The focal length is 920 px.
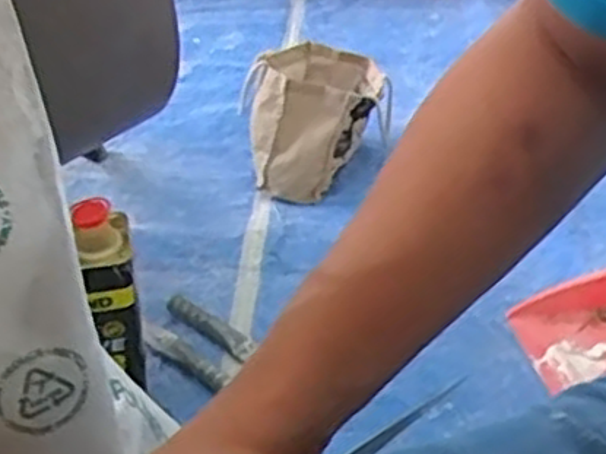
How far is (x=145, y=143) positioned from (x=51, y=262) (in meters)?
0.999

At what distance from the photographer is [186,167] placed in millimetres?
1456

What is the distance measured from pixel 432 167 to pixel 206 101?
1283mm

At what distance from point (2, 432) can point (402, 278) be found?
0.965ft

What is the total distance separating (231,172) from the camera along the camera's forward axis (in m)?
1.455

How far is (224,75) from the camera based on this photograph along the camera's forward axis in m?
1.712

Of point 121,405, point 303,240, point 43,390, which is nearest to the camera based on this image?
point 43,390

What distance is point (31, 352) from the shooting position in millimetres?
542

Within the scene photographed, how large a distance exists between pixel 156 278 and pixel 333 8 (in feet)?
3.041

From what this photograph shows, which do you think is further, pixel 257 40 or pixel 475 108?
pixel 257 40

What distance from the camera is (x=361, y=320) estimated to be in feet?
1.261

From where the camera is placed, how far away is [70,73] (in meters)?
1.034

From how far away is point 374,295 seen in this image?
38.8 centimetres

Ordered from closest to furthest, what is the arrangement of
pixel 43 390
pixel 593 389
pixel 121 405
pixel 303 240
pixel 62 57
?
pixel 593 389, pixel 43 390, pixel 121 405, pixel 62 57, pixel 303 240

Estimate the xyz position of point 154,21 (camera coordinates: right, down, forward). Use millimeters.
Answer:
(-181, -250, 1119)

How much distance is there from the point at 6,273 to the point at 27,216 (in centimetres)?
3.4

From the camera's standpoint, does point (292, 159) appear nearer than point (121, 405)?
No

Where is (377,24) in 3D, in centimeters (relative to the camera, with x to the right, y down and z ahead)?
(15.9, -43.4, 196.0)

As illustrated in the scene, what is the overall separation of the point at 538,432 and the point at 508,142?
0.154 meters

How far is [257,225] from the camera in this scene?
4.423 ft

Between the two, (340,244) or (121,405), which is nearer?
(340,244)

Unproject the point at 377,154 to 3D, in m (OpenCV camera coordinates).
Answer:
(0.121, -0.119, 1.494)

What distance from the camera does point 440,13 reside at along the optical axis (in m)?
1.948
